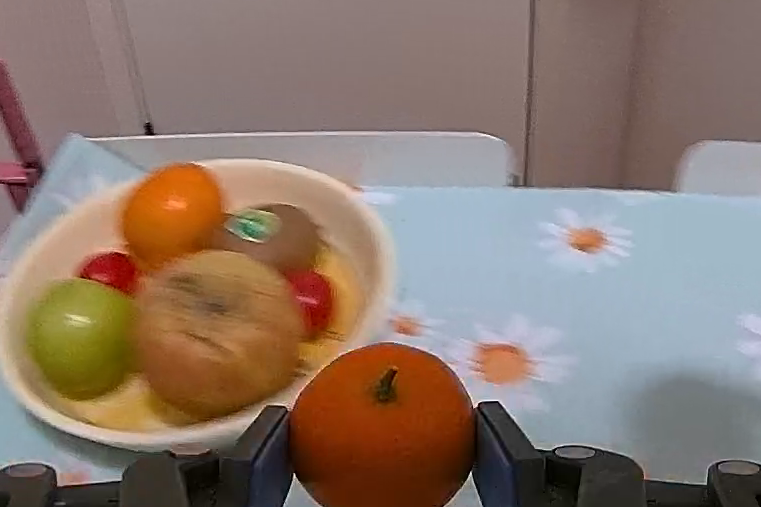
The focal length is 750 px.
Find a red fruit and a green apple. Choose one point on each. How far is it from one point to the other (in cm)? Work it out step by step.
Red fruit: at (319, 285), depth: about 34.9 cm
Green apple: at (80, 326), depth: about 30.5 cm
Gap in the image plane: about 10.3 cm
Depth gap = 34.9 - 30.5 = 4.4 cm
Straight-line distance = sqrt(gap in the image plane^2 + depth gap^2) = sqrt(10.3^2 + 4.4^2) = 11.2 cm
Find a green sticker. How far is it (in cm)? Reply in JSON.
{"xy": [252, 226], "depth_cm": 36.1}
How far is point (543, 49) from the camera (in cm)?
129.6
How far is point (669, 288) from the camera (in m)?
0.375
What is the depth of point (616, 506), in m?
0.086
